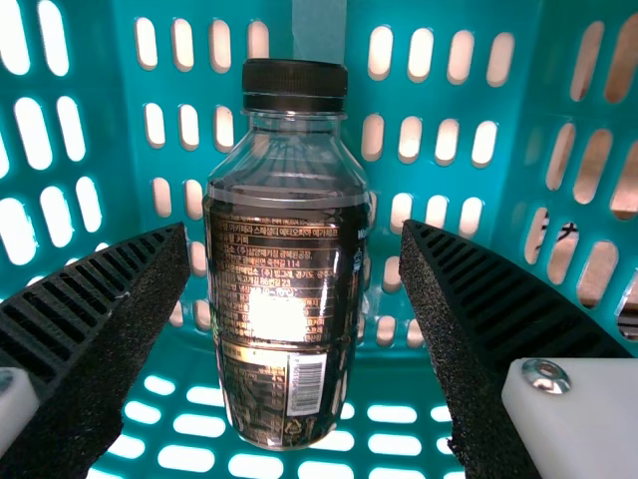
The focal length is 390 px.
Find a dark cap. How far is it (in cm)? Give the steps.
Position in the image: (275, 85)
Endpoints: (242, 84), (346, 87)
Span in pixels = √((346 − 242)² + (87 − 84)²) = 104 px
Actual span ≈ 3.7 cm
Distance from the camera = focal length × actual span ÷ span in pixels = 390 × 3.7 ÷ 104 = 13.9 cm
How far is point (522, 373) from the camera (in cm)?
6.8
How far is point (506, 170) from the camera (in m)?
0.190
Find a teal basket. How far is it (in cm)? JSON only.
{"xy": [121, 95], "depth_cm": 18.9}
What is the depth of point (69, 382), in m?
0.074
